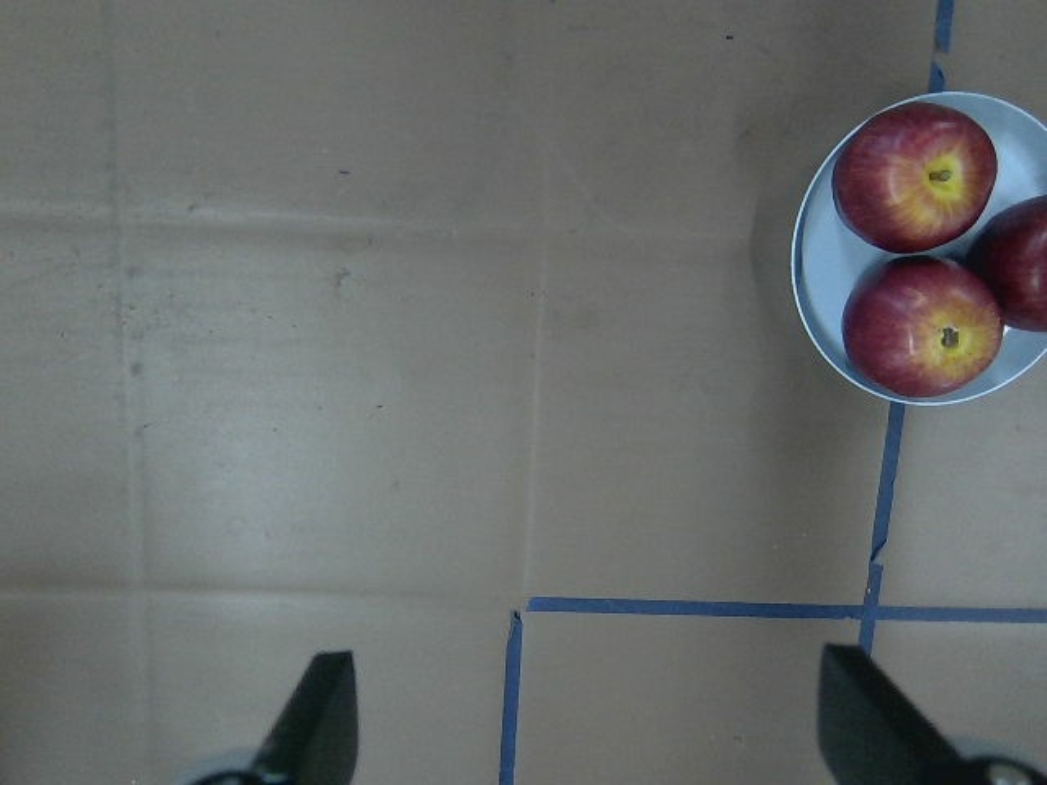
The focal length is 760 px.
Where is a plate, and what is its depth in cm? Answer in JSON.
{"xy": [830, 254], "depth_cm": 45.8}
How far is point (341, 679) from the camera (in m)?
0.13
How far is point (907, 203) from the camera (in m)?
0.39
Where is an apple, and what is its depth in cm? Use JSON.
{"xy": [913, 175], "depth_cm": 38.9}
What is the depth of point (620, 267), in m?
0.46
